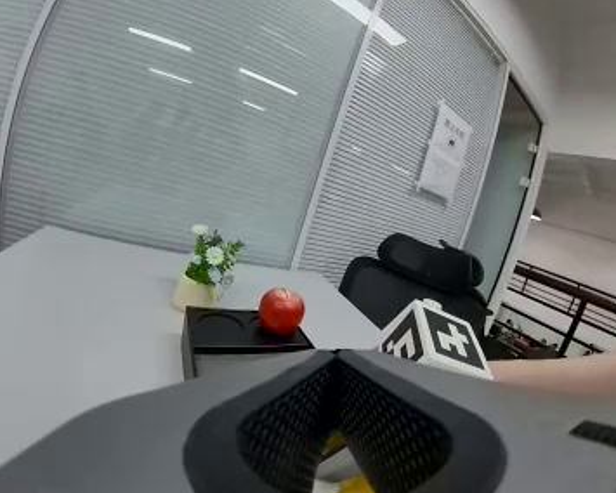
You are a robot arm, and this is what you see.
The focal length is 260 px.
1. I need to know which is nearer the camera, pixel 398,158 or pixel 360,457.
Pixel 360,457
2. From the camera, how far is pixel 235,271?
About 87.3 centimeters
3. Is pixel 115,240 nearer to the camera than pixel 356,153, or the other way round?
Pixel 115,240
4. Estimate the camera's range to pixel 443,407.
About 6.3 centimeters
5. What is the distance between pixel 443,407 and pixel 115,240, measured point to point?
About 101.0 centimeters
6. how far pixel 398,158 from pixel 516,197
About 164.4 centimeters
